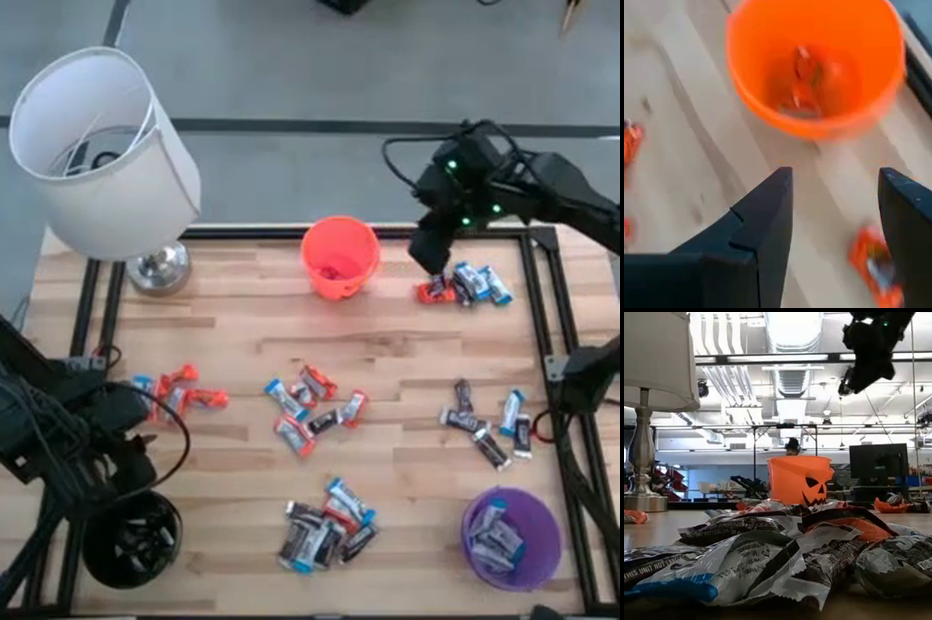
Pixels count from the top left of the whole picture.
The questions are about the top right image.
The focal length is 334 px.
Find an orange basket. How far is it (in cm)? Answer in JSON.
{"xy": [817, 50], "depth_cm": 38.3}
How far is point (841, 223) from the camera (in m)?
0.352
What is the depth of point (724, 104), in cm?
38.6
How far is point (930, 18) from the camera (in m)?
1.341
